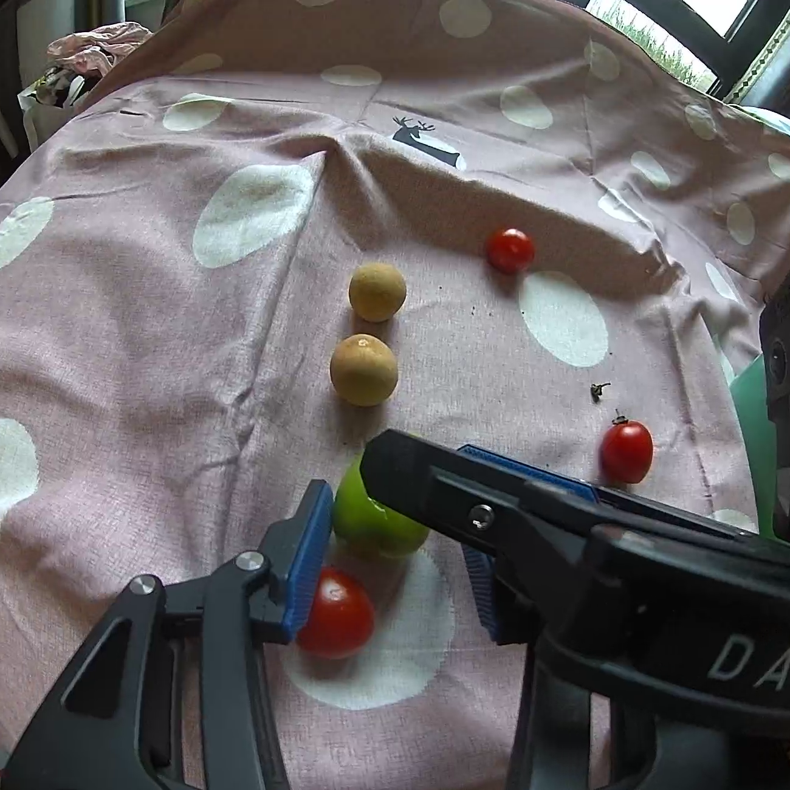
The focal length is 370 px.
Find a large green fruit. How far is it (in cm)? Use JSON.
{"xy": [370, 527], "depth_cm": 10.1}
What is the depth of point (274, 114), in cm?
20.2
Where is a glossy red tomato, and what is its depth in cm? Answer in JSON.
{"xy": [340, 623], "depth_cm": 9.1}
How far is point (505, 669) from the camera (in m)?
0.11
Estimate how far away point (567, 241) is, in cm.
20.9
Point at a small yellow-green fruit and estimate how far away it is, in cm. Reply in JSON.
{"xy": [377, 286], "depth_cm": 15.2}
